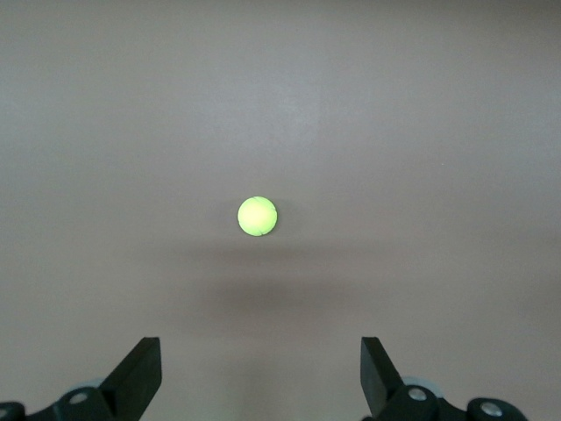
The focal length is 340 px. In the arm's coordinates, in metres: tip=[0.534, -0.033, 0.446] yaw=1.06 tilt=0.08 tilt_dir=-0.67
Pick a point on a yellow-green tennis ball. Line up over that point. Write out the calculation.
Yellow-green tennis ball: at (258, 210)
Spot straight below the gripper: (280, 206)
Gap right in the picture ~ -0.036 m
Gap up in the picture ~ 0.001 m
Picture right, in the arm's axes = (cos(yaw), sin(yaw)) = (cos(1.06), sin(1.06)) = (0.489, 0.872)
Picture up, in the arm's axes = (-sin(yaw), cos(yaw)) = (-0.872, 0.489)
Move = gap right * picture right + gap up * picture up = -0.036 * (0.489, 0.872) + 0.001 * (-0.872, 0.489) = (-0.018, -0.031) m
Target = tip + move = (0.534, -0.033) + (-0.018, -0.031) = (0.516, -0.064) m
Distance to move = sqrt((-0.018)**2 + (-0.031)**2) = 0.036 m
Already lined up (within 0.02 m)? 0.036 >= 0.02, so no
